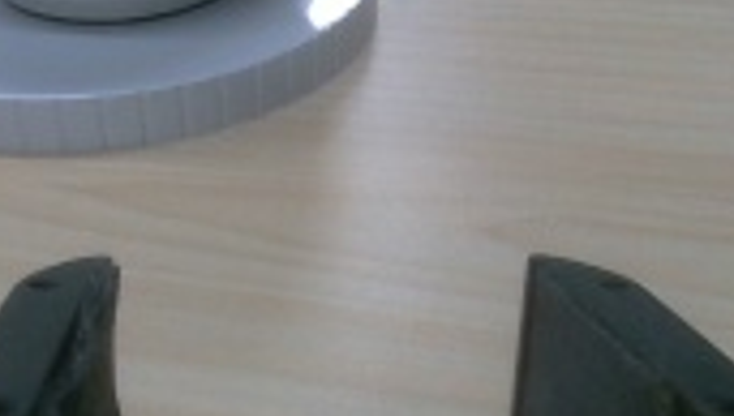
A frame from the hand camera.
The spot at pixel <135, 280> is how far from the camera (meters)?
0.189 meters

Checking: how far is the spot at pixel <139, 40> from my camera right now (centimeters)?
24.3 centimeters

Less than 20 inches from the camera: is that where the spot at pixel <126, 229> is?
Yes

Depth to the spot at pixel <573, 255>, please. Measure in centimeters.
19.9 centimeters

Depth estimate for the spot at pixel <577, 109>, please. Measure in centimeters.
25.1 centimeters

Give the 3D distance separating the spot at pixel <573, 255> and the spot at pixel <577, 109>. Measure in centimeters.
6.3 centimeters

